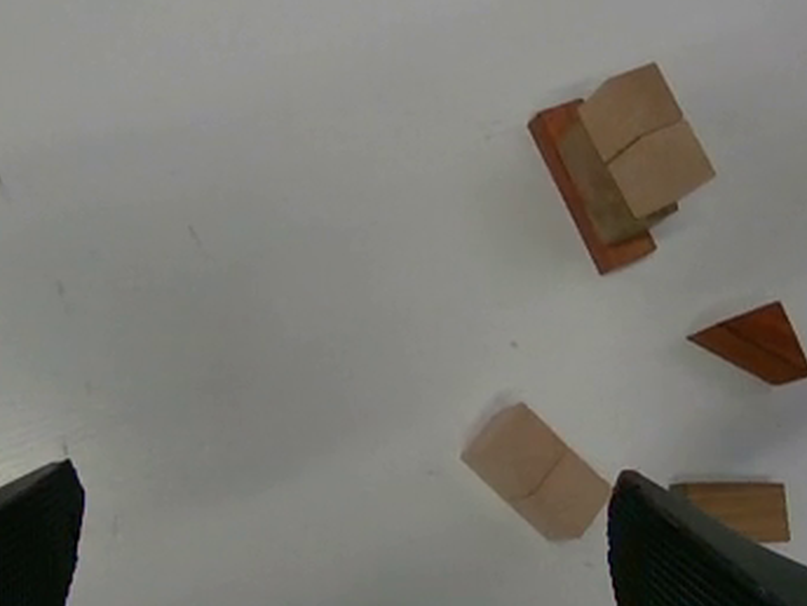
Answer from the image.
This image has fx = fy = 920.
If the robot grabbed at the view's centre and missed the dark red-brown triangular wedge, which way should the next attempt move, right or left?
right

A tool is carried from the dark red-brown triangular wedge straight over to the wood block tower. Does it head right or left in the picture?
left

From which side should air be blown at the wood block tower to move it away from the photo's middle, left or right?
left

